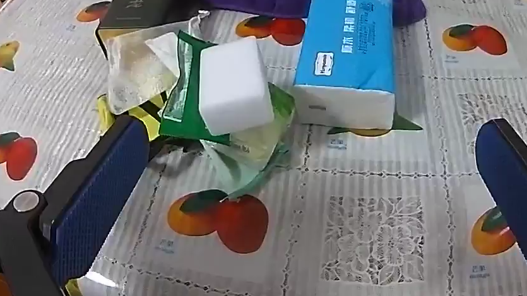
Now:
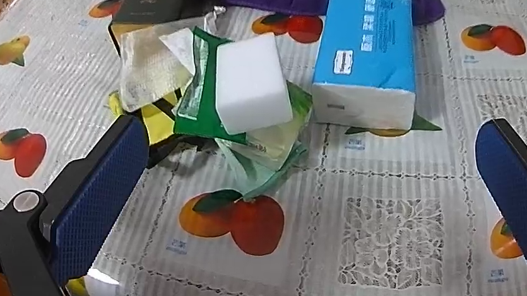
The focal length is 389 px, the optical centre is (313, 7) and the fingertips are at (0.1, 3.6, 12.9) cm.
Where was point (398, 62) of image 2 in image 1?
[378, 63]
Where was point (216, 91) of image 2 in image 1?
[200, 94]
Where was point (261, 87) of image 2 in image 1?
[244, 89]
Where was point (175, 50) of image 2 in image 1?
[160, 54]
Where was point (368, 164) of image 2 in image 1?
[349, 163]
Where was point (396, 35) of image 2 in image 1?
[376, 37]
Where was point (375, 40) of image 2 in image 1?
[356, 41]
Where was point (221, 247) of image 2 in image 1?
[208, 245]
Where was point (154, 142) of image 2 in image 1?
[150, 143]
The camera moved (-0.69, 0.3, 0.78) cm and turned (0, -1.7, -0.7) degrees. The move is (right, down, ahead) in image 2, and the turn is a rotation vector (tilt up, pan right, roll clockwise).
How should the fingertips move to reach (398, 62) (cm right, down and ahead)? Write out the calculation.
Match in image 1: (378, 63)
Lens distortion: small
Without the rotation = (378, 63) rotated by (0, 1.7, 0.7) degrees = (389, 64)
Shift in x = 389 − 398 = -9 px, too small to triangulate
Estimated depth ≈ 32.9 cm
Right of the camera ≈ 7.4 cm
Down from the camera ≈ 4.7 cm
From the fingertips = (right, down, depth) − fingertips = (7.4, 4.7, 32.9) − (0.1, 3.6, 12.9) = (7.3, 1.1, 20.0) cm
Is that point where the fingertips would close? no
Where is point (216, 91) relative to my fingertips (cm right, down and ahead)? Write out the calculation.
Match in image 1: (200, 94)
Lens distortion: small
Without the rotation = (200, 94) rotated by (0, 1.7, 0.7) degrees = (211, 92)
Shift in x = 211 − 216 = -5 px, too small to triangulate
Estimated depth ≈ 26.8 cm
Right of the camera ≈ -6.9 cm
Down from the camera ≈ 6.0 cm
From the fingertips = (right, down, depth) − fingertips = (-6.9, 6.0, 26.8) − (0.1, 3.6, 12.9) = (-7.0, 2.4, 13.9) cm
Is that point where the fingertips would close? no
